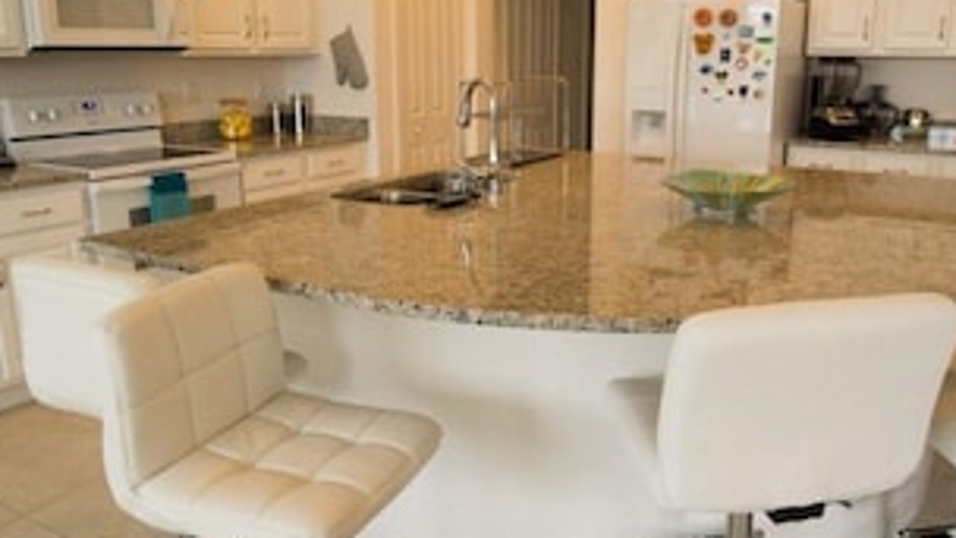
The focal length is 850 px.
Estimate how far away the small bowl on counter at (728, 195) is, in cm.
232.6
